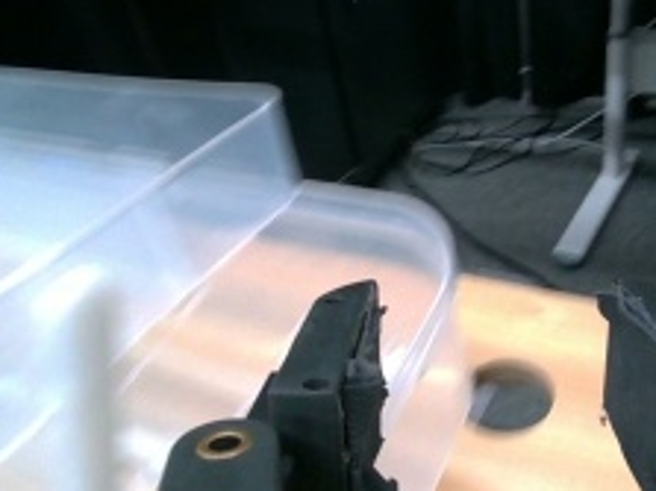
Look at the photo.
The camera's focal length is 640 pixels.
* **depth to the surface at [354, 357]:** 84 mm
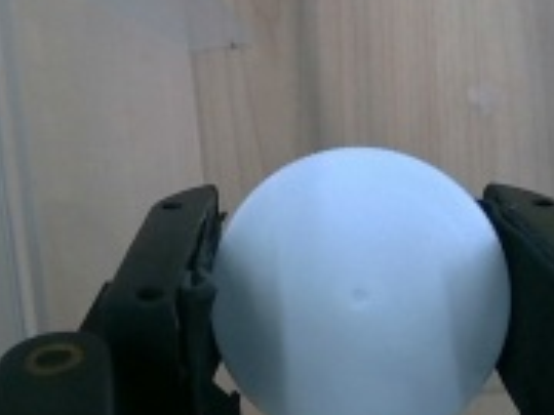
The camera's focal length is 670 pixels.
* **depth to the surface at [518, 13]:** 153 mm
